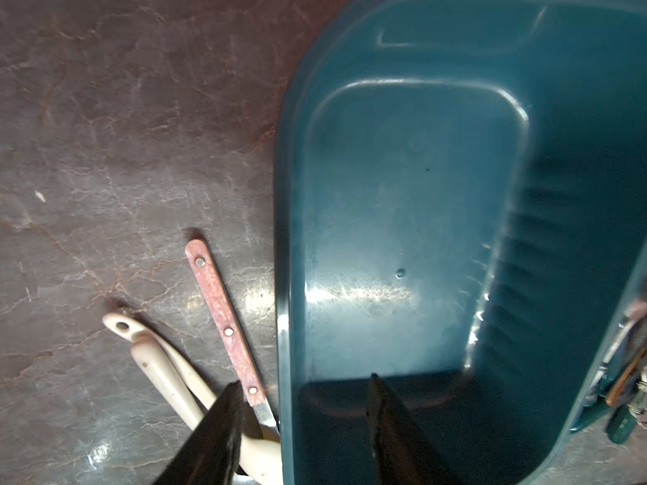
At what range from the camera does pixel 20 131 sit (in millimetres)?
122

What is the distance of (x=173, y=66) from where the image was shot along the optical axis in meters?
0.126

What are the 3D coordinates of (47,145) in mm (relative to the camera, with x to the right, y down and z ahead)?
(-137, -45, 126)

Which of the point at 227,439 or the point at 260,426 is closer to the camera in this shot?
the point at 227,439

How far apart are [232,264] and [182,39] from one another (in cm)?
11.0

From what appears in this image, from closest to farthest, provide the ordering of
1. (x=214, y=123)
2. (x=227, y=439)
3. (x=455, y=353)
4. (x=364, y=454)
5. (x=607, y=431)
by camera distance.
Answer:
1. (x=227, y=439)
2. (x=214, y=123)
3. (x=364, y=454)
4. (x=455, y=353)
5. (x=607, y=431)

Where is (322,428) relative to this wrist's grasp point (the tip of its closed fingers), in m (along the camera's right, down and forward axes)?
(0.004, 0.074, 0.100)

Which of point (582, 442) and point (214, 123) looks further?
point (582, 442)

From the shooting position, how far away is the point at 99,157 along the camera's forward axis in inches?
5.20

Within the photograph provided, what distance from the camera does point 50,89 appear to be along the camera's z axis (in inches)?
4.70

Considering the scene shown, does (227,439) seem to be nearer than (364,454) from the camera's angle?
Yes

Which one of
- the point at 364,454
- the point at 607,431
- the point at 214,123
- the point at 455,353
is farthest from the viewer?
the point at 607,431

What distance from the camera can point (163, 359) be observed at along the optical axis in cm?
16.3

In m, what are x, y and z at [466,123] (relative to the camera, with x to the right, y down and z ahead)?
(0.080, -0.063, 0.158)

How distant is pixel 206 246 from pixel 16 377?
148mm

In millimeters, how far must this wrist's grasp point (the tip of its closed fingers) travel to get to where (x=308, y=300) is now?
83

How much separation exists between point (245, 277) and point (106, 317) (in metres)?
0.081

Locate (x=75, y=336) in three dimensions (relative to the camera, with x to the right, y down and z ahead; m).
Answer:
(-0.154, 0.054, 0.160)

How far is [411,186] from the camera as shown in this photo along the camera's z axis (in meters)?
0.165

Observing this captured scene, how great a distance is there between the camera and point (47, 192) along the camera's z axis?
0.434 ft

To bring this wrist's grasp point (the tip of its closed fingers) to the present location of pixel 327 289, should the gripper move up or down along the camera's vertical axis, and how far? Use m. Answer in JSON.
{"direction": "up", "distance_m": 0.022}

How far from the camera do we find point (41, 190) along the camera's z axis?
13.2cm

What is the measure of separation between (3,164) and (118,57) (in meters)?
0.077

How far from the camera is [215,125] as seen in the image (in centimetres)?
13.8

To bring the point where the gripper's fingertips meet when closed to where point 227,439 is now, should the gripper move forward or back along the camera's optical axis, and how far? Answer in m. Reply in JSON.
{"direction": "back", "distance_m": 0.021}

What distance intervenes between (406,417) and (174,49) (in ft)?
0.547

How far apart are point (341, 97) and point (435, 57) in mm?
49
